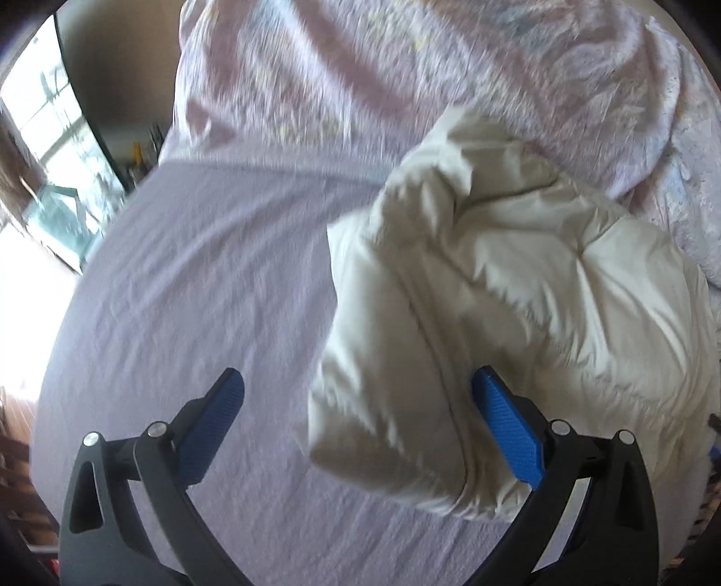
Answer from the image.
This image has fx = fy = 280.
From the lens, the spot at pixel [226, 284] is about 162 millimeters away.
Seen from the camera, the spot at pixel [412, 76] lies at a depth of 154 millimeters.
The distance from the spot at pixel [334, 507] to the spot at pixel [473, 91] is 282 millimeters.
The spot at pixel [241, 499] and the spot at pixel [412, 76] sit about 295 millimeters from each other.
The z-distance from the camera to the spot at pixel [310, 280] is 167 millimeters.
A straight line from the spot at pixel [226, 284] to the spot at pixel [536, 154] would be 251 millimeters long.
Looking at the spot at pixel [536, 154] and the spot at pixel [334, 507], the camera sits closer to the spot at pixel [334, 507].
